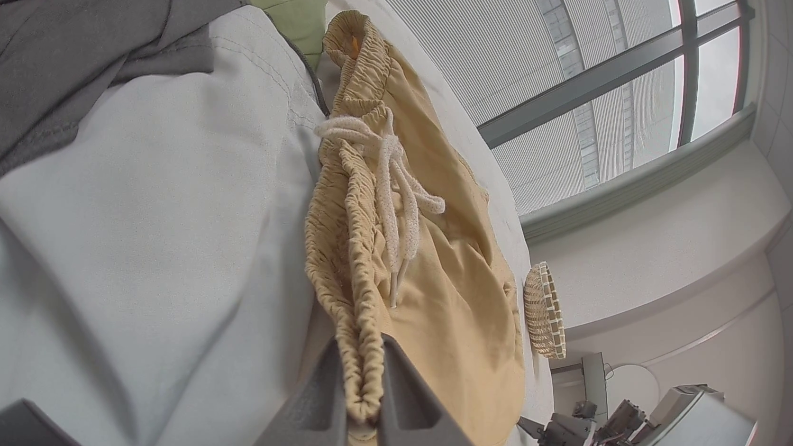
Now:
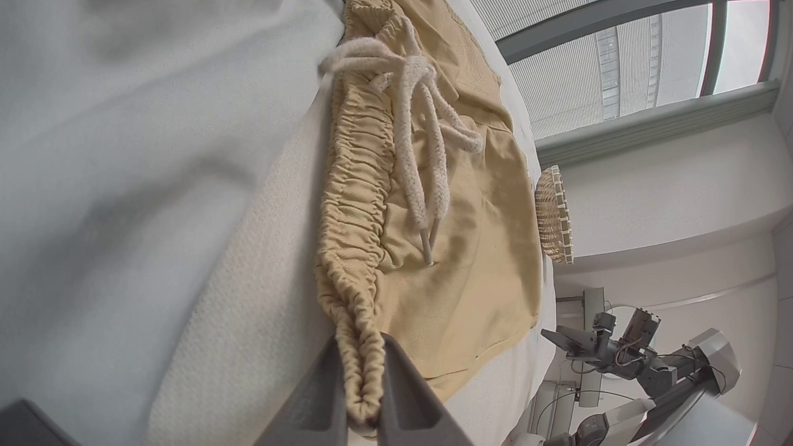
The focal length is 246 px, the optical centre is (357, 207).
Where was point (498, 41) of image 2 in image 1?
[480, 125]
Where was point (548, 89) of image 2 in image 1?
[531, 167]
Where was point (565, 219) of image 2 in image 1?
[555, 320]
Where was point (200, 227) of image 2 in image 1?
moved
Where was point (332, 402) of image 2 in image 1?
on the gripper
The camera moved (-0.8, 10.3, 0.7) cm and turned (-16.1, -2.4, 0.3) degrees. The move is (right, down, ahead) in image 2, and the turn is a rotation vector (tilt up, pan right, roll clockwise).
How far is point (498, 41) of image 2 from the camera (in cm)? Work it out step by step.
Same point in image 1: (480, 125)
Lens distortion: too large to triangulate
Depth by eye: about 112.5 cm
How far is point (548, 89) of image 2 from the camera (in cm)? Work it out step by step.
Same point in image 1: (531, 167)
Lens distortion: too large to triangulate
Depth by eye: about 119.7 cm
